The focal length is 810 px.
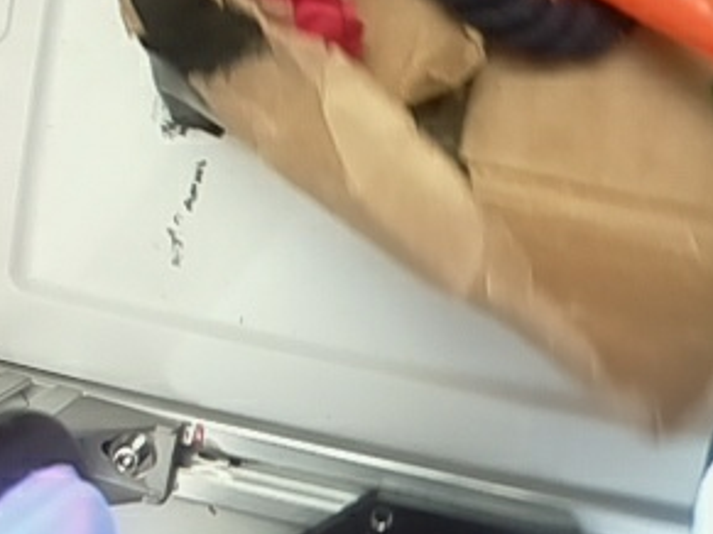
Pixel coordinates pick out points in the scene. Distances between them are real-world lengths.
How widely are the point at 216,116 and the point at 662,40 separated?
0.485ft

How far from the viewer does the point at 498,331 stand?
0.263 meters

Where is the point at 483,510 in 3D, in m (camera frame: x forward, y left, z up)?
(0.268, -0.041, -0.079)

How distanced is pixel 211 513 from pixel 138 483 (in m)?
0.042

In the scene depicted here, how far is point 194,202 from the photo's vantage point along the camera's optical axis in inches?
10.56

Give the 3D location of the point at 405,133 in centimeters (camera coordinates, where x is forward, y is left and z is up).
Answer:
(13.2, -0.8, 2.2)

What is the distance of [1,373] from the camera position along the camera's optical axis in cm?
28.4

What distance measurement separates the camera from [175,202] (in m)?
0.269

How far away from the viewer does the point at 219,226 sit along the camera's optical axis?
10.58 inches

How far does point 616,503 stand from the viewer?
267 mm

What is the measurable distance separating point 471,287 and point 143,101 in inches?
6.67

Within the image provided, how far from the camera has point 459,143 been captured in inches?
9.73

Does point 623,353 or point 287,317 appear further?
point 287,317

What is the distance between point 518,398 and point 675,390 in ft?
0.447

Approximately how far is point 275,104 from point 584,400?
16.5 cm

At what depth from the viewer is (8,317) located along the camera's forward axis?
0.916 feet

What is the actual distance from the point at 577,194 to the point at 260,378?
0.389ft

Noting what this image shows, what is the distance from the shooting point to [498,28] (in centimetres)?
21.9

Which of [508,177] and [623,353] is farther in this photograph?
[508,177]

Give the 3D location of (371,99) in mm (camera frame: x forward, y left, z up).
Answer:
(132, -2, 27)

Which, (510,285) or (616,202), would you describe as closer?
(510,285)
